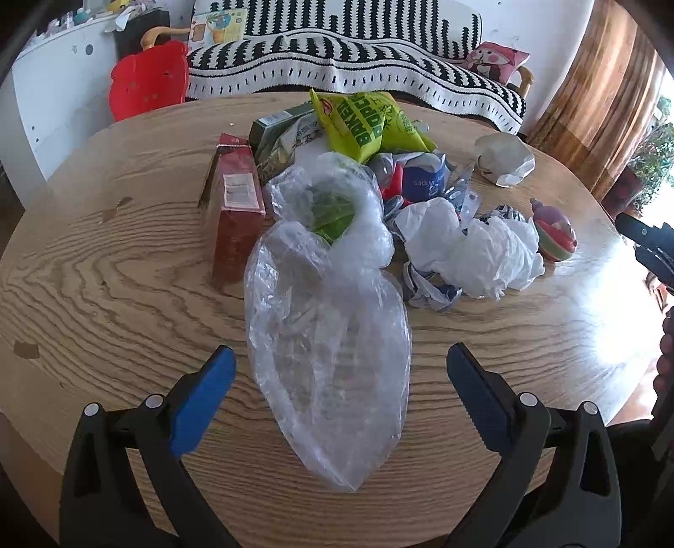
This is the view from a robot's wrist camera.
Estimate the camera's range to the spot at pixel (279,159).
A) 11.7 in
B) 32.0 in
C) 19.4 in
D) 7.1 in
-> D)
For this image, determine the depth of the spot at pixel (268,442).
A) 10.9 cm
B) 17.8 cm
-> A)
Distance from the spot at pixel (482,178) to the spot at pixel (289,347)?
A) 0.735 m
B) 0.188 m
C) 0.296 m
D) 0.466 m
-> C)
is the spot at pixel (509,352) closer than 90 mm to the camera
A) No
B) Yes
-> A)
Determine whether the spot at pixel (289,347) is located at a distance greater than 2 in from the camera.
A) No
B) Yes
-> B)
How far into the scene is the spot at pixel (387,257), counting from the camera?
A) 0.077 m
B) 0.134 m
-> B)
